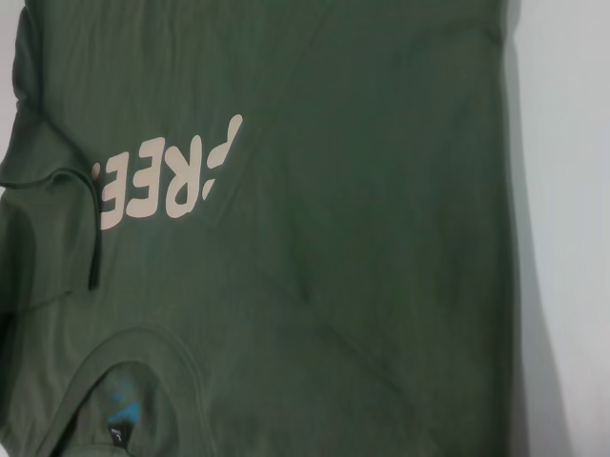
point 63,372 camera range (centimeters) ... 40.1
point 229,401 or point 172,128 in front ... point 229,401
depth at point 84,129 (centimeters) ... 46.0
